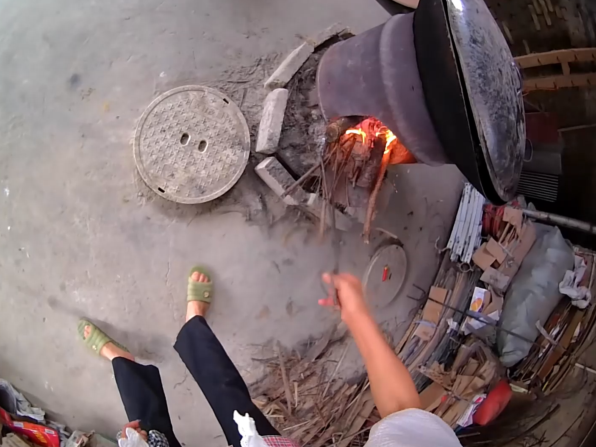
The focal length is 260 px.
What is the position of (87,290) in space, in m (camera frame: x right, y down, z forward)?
(-0.730, 0.231, 0.671)

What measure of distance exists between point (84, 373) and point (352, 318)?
3.592 ft

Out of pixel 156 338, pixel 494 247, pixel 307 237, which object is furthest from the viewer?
pixel 494 247

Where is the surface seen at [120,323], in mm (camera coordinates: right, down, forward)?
(-651, 367, 748)

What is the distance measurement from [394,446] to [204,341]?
73.7cm

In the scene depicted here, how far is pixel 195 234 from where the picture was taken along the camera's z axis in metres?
0.877

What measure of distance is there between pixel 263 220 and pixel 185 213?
29.9 cm

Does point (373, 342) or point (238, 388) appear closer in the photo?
point (373, 342)

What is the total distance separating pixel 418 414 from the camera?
24.4 centimetres

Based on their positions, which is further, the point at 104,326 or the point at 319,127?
the point at 319,127

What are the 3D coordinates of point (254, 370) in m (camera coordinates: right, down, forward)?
(-0.205, 0.714, 1.117)

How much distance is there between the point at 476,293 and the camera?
63.59 inches

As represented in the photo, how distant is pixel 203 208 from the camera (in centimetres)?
86.0

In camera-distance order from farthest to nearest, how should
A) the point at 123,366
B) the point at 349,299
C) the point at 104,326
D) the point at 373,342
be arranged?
1. the point at 104,326
2. the point at 123,366
3. the point at 349,299
4. the point at 373,342

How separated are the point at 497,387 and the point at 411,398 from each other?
195.4cm

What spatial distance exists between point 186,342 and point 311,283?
0.609 meters

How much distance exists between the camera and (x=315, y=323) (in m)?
1.243

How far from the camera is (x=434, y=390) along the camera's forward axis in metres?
1.355

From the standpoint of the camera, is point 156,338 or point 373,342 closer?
point 373,342

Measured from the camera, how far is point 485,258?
5.271ft

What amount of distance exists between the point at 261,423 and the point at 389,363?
340 mm

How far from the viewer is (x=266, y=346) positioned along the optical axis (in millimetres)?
1133

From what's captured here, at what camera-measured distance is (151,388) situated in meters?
0.618
